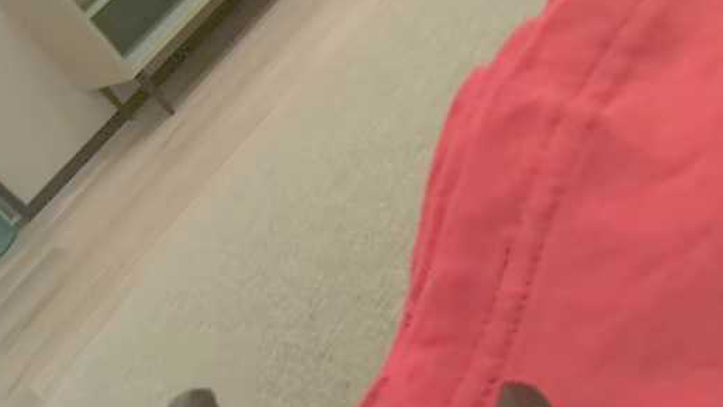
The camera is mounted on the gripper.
**Question:** Report the depth value at the point at 241,9.
Options: 4.88 metres | 2.47 metres | 0.63 metres | 1.25 metres
**Answer:** 2.47 metres

**Question:** For this image, is the point at 35,257 less than 3 metres away from the camera?
Options: No | Yes
**Answer:** Yes

**Question:** How far off is the point at 16,371 from whoever took this picture?
Options: 6.06 metres | 2.96 metres | 1.45 metres | 12.41 metres
**Answer:** 1.45 metres

**Question:** What distance is the point at 204,123 from the camera at?
Options: 7.93 metres | 3.85 metres | 1.87 metres
**Answer:** 1.87 metres

**Question:** Depth to the point at 68,204, please.
Options: 0.49 metres | 2.06 metres | 4.22 metres | 1.00 metres
**Answer:** 2.06 metres

